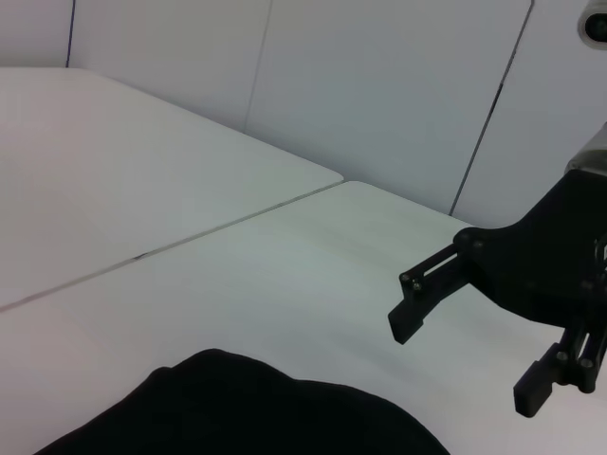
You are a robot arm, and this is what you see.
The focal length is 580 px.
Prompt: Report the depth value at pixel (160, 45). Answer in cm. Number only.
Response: 102.6

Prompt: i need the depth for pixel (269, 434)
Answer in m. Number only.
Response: 0.337

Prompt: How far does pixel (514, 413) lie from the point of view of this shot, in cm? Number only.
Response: 44.4

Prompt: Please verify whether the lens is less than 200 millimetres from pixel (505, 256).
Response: no

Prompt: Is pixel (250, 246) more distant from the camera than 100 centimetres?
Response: no

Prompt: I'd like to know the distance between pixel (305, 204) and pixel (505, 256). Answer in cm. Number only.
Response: 44.0

